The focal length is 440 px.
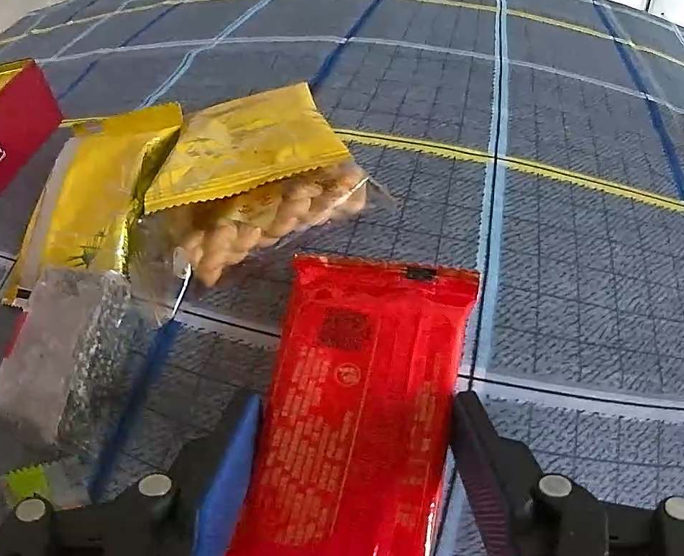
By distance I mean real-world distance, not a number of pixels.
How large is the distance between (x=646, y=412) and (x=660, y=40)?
387mm

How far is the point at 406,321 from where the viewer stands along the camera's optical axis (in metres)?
0.13

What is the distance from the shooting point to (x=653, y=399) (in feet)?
0.39

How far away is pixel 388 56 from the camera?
25.3 centimetres

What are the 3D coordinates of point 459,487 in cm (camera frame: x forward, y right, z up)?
(11.1, 3.3, -5.9)

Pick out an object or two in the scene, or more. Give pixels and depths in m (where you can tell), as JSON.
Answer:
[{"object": "red packet", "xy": [362, 418], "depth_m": 0.109}, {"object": "silvery clear packet", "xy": [58, 353]}, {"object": "flat yellow packet", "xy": [94, 201], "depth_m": 0.161}]

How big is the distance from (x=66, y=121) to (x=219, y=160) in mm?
184

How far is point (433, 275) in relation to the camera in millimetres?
136

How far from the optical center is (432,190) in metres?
0.18

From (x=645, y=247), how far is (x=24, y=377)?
0.774ft

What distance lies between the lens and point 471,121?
0.21m

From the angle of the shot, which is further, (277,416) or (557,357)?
(557,357)

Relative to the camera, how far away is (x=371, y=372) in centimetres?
11.7

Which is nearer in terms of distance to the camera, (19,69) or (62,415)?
(62,415)

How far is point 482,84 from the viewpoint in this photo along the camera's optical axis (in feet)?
0.75

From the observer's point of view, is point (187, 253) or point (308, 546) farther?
point (187, 253)

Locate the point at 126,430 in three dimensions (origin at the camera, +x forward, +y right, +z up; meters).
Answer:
(0.125, -0.070, -0.049)

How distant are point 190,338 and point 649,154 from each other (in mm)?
241
